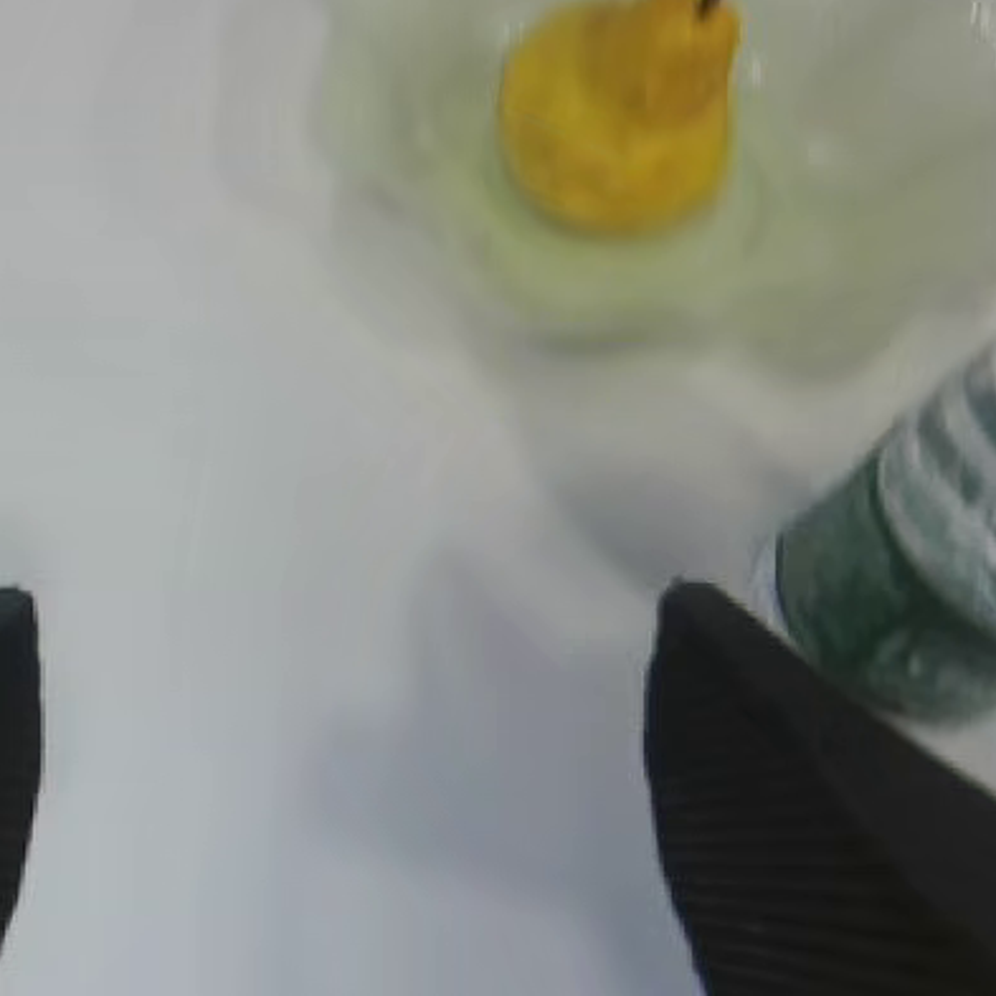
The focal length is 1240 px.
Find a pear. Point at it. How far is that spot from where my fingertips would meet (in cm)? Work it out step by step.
Where the fingertips would meet: pixel (345, 675), depth ~ 12.0 cm
Pear: pixel (619, 107), depth ~ 34.4 cm
Ahead = object depth - fingertip depth = 34.4 - 12.0 = 22.4 cm
Right of the fingertips ~ 8.0 cm
Down from the fingertips ~ -9.8 cm
Total distance = sqrt(ahead**2 + right**2 + down**2) = sqrt(22.4**2 + 8.0**2 + (-9.8)**2) = 25.7 cm
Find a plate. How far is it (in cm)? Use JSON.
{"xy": [931, 112], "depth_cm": 38.7}
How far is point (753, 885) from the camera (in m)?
0.095
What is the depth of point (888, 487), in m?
0.251
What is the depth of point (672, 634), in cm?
11.1
